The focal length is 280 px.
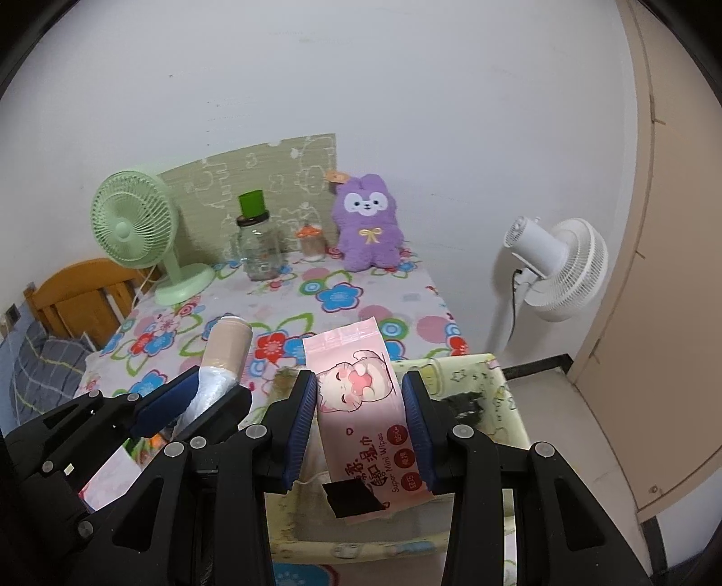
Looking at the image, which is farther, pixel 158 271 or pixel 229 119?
pixel 158 271

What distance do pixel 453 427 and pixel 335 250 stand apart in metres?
0.627

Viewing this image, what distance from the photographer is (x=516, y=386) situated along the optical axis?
1.134 metres

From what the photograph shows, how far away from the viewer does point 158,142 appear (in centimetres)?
47.0

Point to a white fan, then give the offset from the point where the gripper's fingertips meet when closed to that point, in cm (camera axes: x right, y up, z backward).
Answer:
(555, 266), offset (48.1, 14.1, -42.2)

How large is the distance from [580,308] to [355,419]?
643 mm

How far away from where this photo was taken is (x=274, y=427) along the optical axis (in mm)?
81

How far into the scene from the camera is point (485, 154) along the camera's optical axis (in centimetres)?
57.7

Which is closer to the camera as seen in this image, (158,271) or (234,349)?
(234,349)

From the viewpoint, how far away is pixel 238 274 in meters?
0.617

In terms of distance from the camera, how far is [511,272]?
0.792m

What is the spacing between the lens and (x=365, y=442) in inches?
4.31

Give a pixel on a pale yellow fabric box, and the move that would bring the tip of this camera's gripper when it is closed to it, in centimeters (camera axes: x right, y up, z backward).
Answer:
[506, 397], offset (11.7, -3.4, -6.3)

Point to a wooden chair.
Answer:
[77, 298]

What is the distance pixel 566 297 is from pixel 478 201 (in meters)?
0.340

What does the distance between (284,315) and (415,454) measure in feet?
1.361

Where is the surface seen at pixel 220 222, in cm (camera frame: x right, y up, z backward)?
(-35.7, 22.3, -63.0)

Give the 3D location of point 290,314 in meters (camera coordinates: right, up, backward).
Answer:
(-0.118, -0.010, -0.472)

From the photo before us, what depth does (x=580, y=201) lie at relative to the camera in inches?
25.33

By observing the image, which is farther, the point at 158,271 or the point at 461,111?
the point at 158,271
